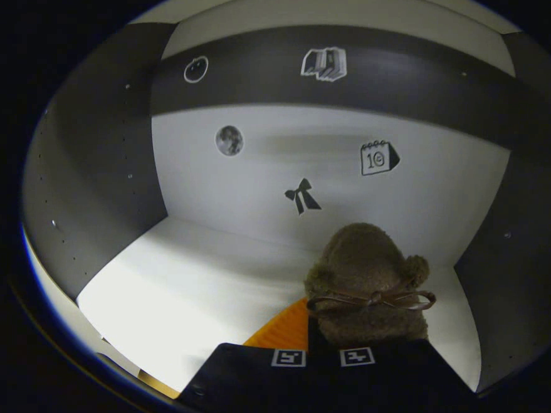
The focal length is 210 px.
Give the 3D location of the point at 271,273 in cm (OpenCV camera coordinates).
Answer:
(-0.9, 9.6, 24.2)

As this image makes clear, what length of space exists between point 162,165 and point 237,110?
176mm

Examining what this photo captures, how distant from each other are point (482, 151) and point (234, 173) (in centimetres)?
31.1

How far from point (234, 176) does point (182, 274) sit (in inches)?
6.40

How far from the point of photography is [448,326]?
12.1 cm

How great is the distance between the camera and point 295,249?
28.1 cm

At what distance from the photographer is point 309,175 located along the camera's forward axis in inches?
8.69

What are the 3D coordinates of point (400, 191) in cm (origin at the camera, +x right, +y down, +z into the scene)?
(13.8, -1.9, 19.0)

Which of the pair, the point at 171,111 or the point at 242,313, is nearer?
the point at 242,313

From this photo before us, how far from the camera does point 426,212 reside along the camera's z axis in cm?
18.9

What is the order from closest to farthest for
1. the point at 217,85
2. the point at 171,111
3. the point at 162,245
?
1. the point at 217,85
2. the point at 171,111
3. the point at 162,245

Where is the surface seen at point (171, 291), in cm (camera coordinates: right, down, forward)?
(-13.7, 11.6, 20.6)

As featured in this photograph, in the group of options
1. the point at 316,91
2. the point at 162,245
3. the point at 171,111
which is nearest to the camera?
the point at 316,91

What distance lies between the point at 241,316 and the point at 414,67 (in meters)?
0.346

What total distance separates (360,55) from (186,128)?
0.241 metres

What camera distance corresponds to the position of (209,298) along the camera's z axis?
20.2 centimetres

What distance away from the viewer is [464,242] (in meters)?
0.181

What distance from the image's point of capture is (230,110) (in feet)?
0.698

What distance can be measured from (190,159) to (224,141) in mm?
70

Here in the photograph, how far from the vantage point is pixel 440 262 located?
0.691 feet

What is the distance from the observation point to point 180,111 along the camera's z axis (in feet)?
0.769

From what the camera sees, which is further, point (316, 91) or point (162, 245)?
point (162, 245)

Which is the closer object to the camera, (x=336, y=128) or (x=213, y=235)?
(x=336, y=128)
